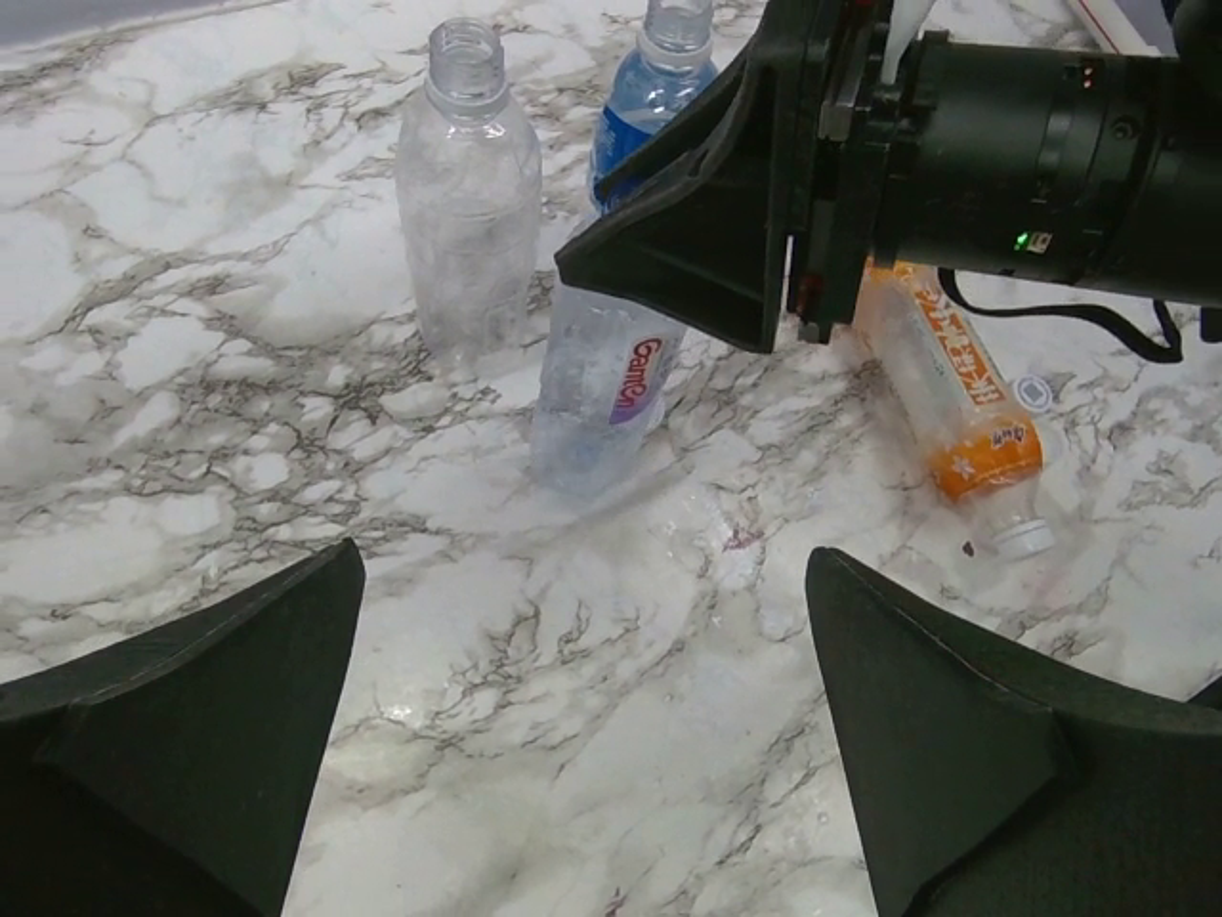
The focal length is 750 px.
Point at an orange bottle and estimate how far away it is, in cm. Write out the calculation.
Pixel: (978, 438)
Opposite edges: (913, 430), (1005, 384)
Size in the image = √((1005 - 913)² + (430 - 384)²) = 103 px
Actual size ≈ 5.8 cm
Depth = focal length · actual size / size in the image = 750 · 5.8 / 103 = 42.2 cm
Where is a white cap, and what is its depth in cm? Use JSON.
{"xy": [1028, 539], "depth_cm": 41.9}
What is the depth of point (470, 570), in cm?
41.2
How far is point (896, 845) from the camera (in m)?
0.103
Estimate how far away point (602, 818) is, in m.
0.377
